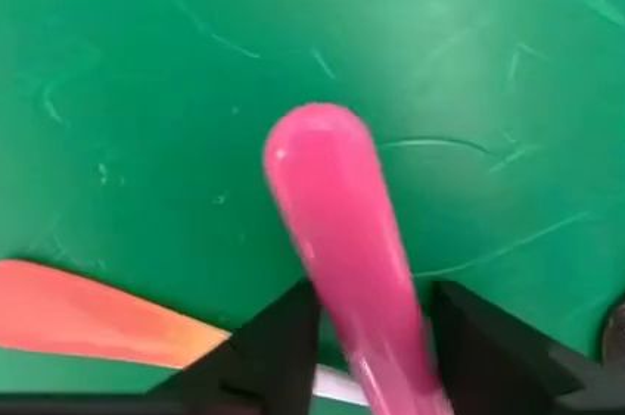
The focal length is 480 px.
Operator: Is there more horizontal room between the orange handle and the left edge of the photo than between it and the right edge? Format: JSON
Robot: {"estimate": "no"}
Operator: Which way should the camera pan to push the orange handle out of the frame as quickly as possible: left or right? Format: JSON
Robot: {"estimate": "right"}
